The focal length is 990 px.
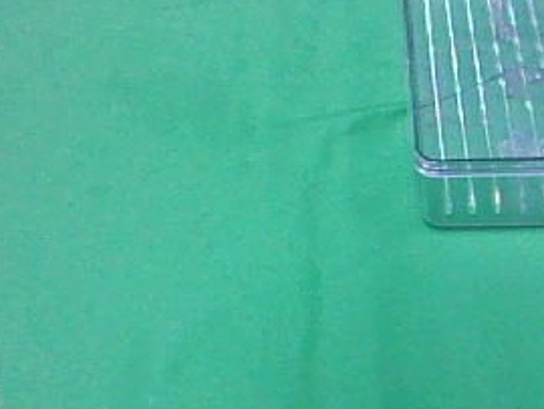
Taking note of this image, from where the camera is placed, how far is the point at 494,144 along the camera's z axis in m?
0.47

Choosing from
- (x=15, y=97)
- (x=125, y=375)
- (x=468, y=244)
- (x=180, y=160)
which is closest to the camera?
(x=125, y=375)

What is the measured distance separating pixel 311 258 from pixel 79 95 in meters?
0.16

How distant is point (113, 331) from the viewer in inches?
16.49

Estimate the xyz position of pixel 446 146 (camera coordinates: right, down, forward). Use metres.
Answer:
(0.082, -0.028, 0.467)

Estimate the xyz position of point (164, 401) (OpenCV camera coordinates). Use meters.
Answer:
(-0.042, 0.078, 0.397)

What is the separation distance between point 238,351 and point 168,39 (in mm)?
197

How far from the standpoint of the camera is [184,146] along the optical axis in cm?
48.2

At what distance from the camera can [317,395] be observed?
0.39 meters

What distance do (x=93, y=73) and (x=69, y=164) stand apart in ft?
0.21

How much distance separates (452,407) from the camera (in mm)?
386

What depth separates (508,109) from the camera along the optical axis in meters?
0.48

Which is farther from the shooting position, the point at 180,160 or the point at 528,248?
the point at 180,160

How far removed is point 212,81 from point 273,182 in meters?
0.08

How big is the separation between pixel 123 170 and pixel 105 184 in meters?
0.01

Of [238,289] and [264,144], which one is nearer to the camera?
[238,289]

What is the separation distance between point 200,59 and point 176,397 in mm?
195

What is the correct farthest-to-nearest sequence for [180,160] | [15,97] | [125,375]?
[15,97]
[180,160]
[125,375]

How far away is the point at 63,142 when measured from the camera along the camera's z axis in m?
0.49

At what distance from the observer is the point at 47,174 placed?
477 mm

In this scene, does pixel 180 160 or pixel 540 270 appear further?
pixel 180 160

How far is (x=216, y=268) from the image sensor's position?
0.43m

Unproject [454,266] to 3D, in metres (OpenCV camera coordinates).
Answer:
(0.078, 0.027, 0.426)
